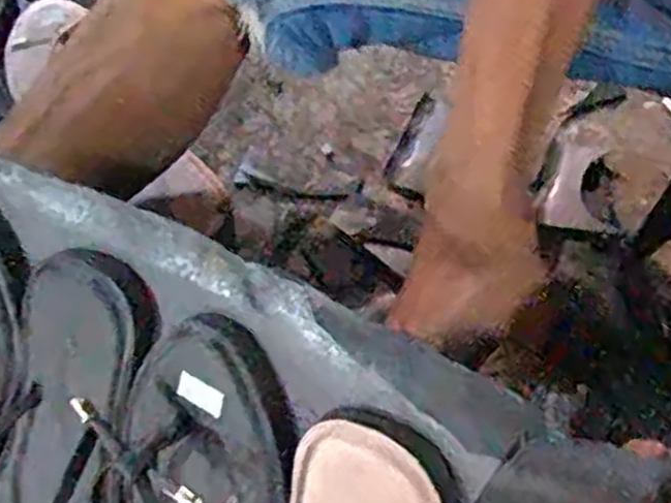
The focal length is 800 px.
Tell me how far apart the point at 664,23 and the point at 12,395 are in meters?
0.39

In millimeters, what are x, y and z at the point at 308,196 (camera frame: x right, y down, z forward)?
(-20, -43, 622)

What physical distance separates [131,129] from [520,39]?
263 mm

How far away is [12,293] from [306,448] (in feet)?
0.59

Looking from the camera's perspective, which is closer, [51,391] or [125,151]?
[51,391]

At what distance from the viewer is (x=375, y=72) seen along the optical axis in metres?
0.66

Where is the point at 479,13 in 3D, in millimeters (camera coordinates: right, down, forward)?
(69, -114, 375)

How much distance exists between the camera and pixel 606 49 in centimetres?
42.4

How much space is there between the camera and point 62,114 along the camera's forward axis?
493 mm

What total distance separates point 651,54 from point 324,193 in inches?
11.00

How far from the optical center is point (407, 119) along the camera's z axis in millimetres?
640

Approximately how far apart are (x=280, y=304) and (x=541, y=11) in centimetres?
17.7

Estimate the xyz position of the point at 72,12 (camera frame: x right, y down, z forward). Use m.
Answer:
(-0.206, -0.189, 0.637)

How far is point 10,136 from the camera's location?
497mm

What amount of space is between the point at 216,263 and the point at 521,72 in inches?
6.45

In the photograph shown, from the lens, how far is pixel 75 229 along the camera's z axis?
38.7 cm

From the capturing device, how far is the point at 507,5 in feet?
1.19

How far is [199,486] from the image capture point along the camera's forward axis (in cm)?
36.5

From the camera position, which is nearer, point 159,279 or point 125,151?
point 159,279

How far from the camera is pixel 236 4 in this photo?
1.522 feet
